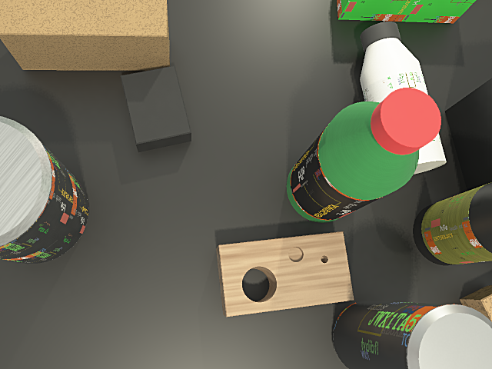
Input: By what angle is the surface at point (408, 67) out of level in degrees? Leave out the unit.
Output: 11
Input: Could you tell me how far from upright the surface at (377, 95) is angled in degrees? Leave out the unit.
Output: 30
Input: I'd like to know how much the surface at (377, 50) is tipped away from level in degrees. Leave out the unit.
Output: 47
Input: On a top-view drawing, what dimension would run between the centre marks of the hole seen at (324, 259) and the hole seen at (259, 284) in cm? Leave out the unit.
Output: 5.0
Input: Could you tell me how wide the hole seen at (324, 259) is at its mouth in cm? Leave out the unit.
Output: 0.5
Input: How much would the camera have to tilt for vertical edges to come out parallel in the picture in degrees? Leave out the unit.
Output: 76
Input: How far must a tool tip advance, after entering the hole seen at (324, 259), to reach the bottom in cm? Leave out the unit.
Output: 0.8
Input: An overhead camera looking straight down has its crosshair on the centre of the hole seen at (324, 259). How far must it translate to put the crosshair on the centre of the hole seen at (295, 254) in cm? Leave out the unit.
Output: 2.1
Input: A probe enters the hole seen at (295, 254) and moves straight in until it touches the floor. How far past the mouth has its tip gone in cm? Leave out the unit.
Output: 0.4
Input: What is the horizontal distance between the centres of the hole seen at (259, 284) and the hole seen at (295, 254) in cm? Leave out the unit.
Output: 3.3
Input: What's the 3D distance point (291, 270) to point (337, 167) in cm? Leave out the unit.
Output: 10.0
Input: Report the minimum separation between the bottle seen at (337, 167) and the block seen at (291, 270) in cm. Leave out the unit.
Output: 1.1
